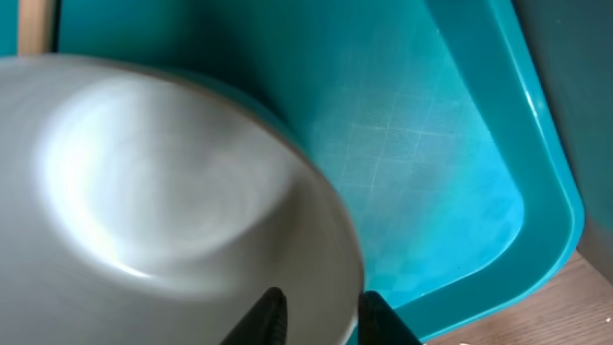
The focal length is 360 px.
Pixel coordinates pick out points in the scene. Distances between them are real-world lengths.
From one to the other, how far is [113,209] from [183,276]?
0.125 ft

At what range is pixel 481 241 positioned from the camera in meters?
0.155

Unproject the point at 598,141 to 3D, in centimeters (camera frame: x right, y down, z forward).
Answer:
(7.9, -0.8, 9.1)

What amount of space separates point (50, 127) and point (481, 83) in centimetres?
13.9

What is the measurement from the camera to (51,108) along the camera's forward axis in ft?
0.380

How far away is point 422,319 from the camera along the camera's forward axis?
174mm

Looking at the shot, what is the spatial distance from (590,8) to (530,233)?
0.106m

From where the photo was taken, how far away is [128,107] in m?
0.118

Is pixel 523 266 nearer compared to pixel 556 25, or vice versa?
pixel 556 25

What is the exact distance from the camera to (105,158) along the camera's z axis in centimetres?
12.6

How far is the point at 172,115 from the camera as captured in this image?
11.8 centimetres

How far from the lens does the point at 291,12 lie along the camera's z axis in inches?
4.02

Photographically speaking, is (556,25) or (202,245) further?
(202,245)

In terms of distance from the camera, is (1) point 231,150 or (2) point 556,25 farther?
(1) point 231,150

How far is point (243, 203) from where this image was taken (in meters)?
0.136

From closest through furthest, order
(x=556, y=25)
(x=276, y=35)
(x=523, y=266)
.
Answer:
(x=556, y=25), (x=276, y=35), (x=523, y=266)

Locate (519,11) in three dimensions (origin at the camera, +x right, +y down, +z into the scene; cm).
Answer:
(5.6, -4.2, 9.0)

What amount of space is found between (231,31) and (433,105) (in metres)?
0.069

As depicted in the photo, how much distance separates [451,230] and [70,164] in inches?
5.90

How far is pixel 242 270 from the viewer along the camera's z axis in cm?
14.4

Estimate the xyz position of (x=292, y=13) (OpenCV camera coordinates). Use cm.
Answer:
(-0.4, -4.5, 10.2)

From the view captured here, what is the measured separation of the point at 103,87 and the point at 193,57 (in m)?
0.032

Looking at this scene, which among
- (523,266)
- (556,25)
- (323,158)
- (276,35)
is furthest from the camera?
(523,266)
